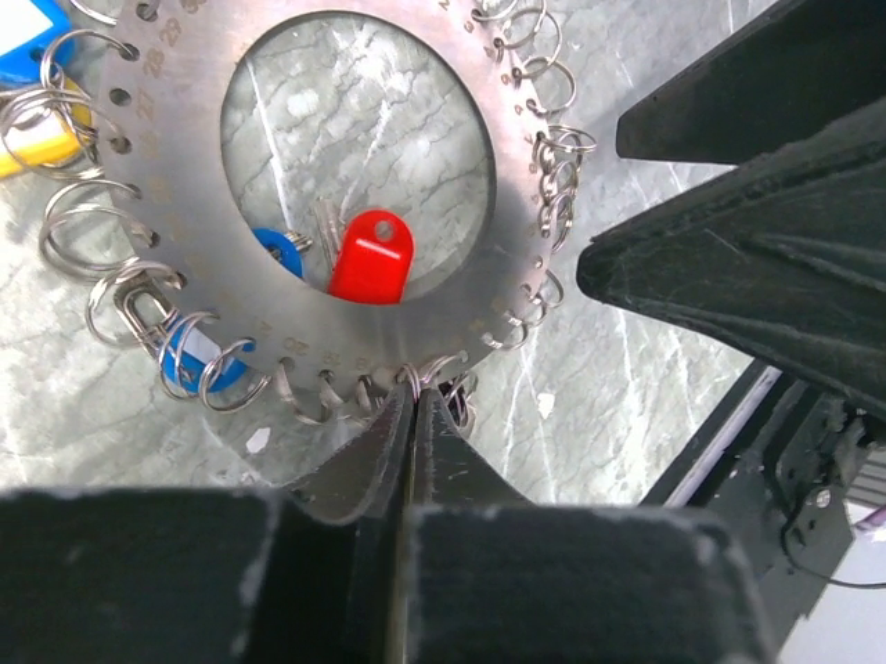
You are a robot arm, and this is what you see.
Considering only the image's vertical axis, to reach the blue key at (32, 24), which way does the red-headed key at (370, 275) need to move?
up

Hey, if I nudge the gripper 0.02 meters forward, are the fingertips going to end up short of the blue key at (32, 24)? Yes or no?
yes

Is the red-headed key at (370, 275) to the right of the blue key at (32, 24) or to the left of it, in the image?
right

